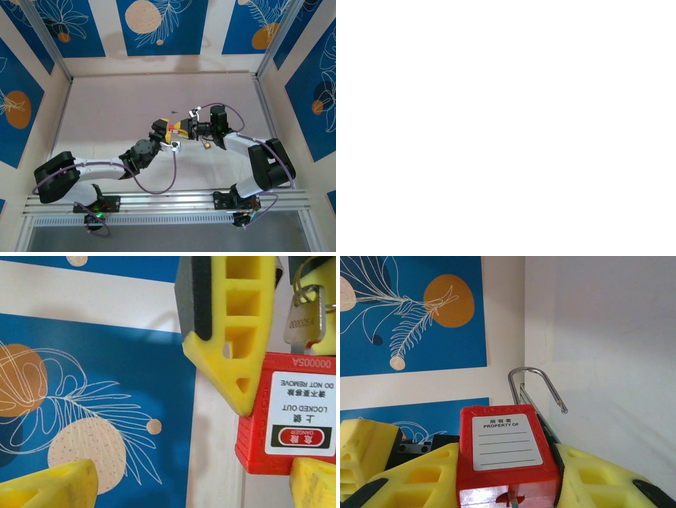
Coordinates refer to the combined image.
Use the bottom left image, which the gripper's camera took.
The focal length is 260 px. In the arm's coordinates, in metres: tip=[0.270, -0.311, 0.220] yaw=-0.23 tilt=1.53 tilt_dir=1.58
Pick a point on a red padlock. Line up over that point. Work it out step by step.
Red padlock: pixel (295, 416)
Where the gripper would land: (251, 476)
Offset right in the picture ≈ 0.023 m
Offset up in the picture ≈ 0.013 m
Picture right, in the arm's axes = (cos(yaw), sin(yaw)) = (cos(-0.23), sin(-0.23)) = (0.974, -0.228)
Picture up, in the arm's axes = (-sin(yaw), cos(yaw)) = (0.228, 0.974)
Move = offset right * picture right + offset up * picture up = 0.023 * (0.974, -0.228) + 0.013 * (0.228, 0.974) = (0.025, 0.007) m
Target = tip + move = (0.270, -0.311) + (0.025, 0.007) = (0.295, -0.304) m
Distance to move = sqrt(0.025^2 + 0.007^2) = 0.026 m
Lined up to begin with (within 0.02 m)? 0.026 >= 0.02, so no
